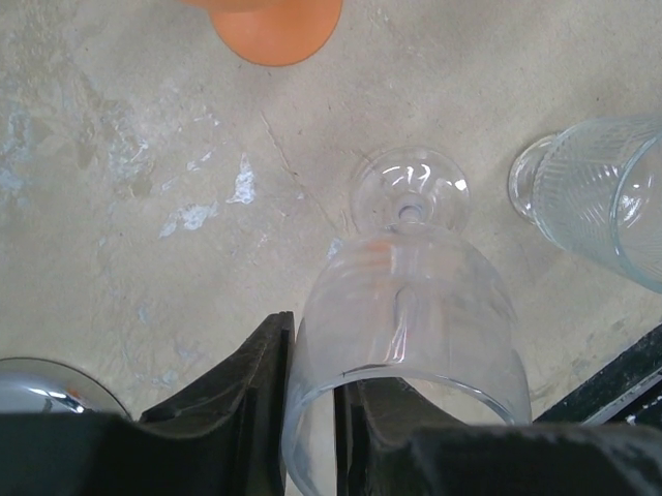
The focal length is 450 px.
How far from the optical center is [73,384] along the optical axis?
0.292m

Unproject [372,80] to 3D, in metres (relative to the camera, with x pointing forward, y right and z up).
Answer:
(0.251, 0.024, 0.095)

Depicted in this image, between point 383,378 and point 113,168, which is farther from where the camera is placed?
point 113,168

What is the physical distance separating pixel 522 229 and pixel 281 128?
0.157 m

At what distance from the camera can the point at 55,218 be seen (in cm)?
27.4

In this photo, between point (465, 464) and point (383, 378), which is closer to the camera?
point (465, 464)

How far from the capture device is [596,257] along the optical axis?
0.175 metres

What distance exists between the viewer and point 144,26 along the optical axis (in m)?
0.248

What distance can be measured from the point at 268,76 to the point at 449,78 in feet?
0.336

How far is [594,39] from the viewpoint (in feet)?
0.797

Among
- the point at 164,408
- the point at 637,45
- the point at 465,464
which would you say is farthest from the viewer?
the point at 637,45

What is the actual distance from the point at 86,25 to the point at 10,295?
0.570 feet

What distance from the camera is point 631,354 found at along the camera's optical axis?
0.942 feet

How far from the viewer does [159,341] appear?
0.292 m

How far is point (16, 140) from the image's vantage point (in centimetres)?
26.4

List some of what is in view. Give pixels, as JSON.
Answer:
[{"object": "ribbed clear tumbler", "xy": [659, 202]}, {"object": "glass", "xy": [408, 310]}]

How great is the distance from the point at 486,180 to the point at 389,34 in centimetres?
10.0

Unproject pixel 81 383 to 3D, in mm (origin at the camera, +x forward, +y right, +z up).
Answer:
(294, -166, -90)
